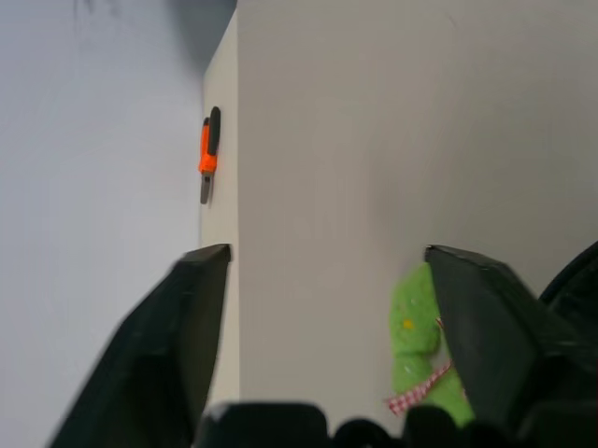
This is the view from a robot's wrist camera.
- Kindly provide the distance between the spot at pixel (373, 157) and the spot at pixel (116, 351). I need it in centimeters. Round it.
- 22cm
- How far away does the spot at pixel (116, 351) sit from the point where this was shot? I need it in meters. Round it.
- 0.06m
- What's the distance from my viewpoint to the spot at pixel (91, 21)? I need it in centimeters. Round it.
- 68cm
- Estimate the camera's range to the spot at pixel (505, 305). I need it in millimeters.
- 67mm
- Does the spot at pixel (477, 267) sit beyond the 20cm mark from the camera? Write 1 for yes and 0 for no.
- 0
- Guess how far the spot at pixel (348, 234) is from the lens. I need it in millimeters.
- 276mm
